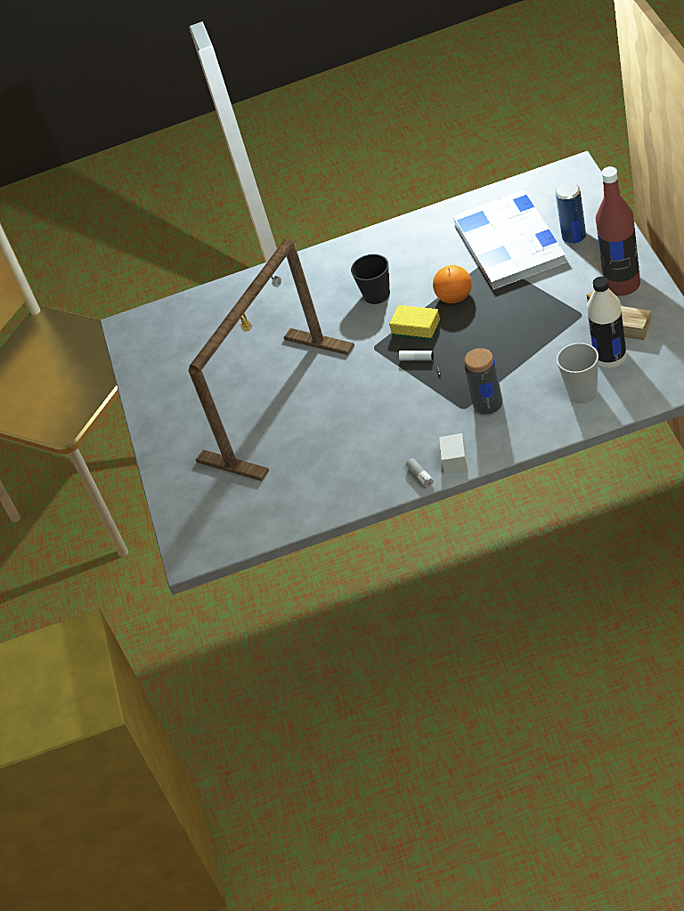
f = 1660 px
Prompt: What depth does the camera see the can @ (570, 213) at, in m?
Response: 3.53

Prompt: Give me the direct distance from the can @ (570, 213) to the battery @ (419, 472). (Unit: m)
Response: 0.71

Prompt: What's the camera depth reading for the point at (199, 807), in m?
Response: 3.87

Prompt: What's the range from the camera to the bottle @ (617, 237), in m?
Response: 3.34

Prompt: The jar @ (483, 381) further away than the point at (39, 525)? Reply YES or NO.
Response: NO

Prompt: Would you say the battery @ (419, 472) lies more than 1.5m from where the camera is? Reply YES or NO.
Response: YES

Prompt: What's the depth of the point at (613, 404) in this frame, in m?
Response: 3.26

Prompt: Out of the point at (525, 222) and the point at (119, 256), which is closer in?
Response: point at (525, 222)

